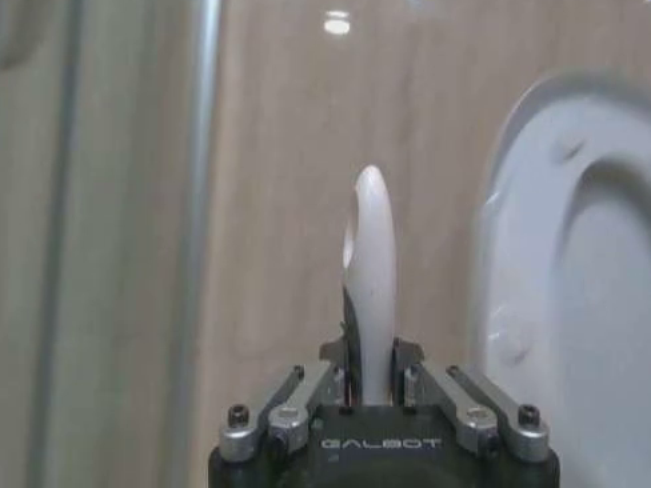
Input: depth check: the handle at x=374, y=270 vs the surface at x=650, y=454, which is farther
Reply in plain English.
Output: Of the handle at x=374, y=270 and the surface at x=650, y=454, the camera is farther from the surface at x=650, y=454.
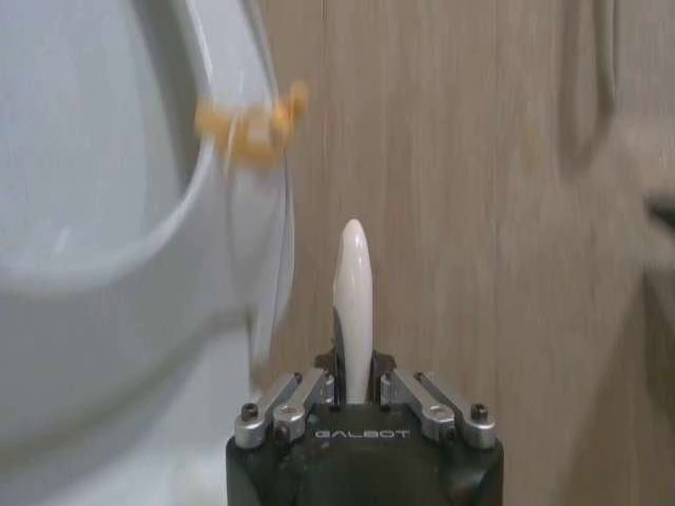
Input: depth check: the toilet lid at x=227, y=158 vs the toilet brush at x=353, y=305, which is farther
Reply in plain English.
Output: Of the toilet lid at x=227, y=158 and the toilet brush at x=353, y=305, the camera is farther from the toilet lid.
